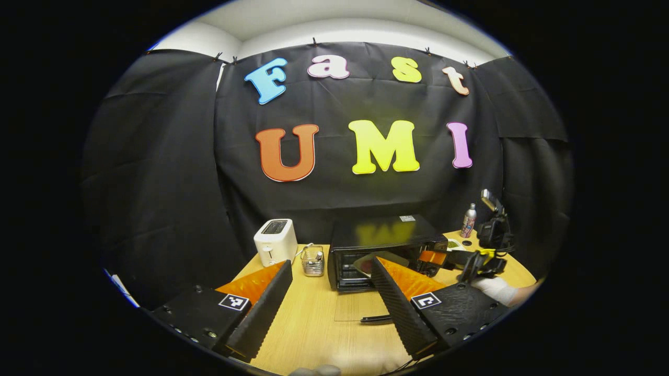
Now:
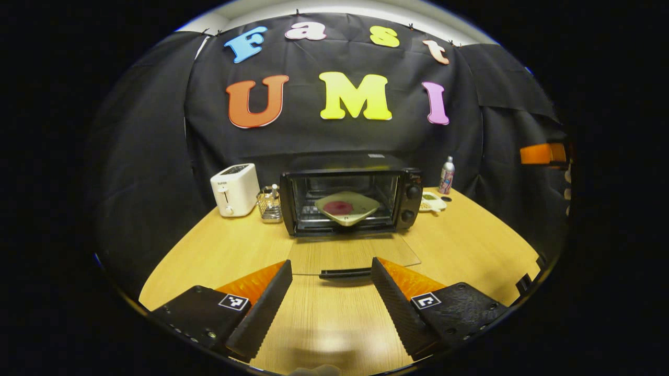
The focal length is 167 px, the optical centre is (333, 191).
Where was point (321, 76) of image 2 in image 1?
[350, 125]
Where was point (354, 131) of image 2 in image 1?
[385, 185]
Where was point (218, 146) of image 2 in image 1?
[253, 197]
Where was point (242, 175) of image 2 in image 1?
[284, 235]
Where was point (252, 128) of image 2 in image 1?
[286, 182]
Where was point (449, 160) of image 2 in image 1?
[472, 207]
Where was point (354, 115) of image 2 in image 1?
[384, 168]
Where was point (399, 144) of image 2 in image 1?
[426, 194]
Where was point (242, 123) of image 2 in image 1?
[277, 176]
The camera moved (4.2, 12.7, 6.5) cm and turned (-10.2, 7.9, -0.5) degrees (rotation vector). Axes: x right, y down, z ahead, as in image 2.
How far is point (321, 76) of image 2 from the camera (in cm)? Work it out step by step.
In image 1: (350, 125)
Lens distortion: too large to triangulate
Estimated depth ≈ 57.2 cm
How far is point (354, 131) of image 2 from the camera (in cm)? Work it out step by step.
In image 1: (385, 185)
Lens distortion: too large to triangulate
Estimated depth ≈ 66.1 cm
